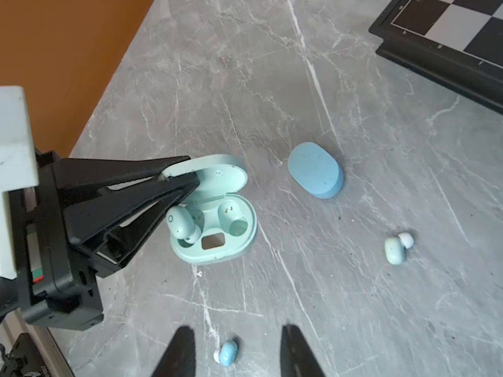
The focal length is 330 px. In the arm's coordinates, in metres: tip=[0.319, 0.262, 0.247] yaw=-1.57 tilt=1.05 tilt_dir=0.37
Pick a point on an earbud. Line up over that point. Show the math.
Earbud: at (183, 227)
Where the gripper would land: (386, 336)
Error right in the picture ≈ -0.084 m
Error up in the picture ≈ 0.060 m
Picture right, in the arm's axes = (cos(yaw), sin(yaw)) = (cos(-1.57), sin(-1.57)) = (0.001, -1.000)
Picture up, in the arm's axes = (-sin(yaw), cos(yaw)) = (1.000, 0.001)
Move = error right × picture right + error up × picture up = -0.084 × (0.001, -1.000) + 0.060 × (1.000, 0.001) = (0.060, 0.084) m
Target = tip + move = (0.319, 0.262) + (0.060, 0.084) = (0.379, 0.346) m
Length of the move = √(0.060² + 0.084²) = 0.103 m
Lined up already (within 0.02 m)? 0.103 ≥ 0.02, so no
